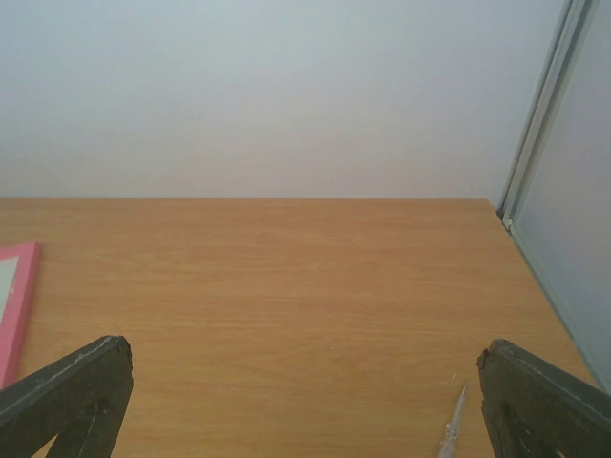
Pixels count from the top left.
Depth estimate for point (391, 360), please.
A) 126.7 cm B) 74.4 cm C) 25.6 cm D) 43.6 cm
D
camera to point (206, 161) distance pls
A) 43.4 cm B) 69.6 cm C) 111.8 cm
B
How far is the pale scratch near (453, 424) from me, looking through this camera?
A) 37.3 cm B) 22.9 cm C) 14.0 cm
A
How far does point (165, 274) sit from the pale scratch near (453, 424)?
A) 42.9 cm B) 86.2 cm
A
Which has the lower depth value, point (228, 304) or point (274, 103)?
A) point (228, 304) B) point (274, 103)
A
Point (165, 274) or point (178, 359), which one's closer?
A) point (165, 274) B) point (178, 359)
B
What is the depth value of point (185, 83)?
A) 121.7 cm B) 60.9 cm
B
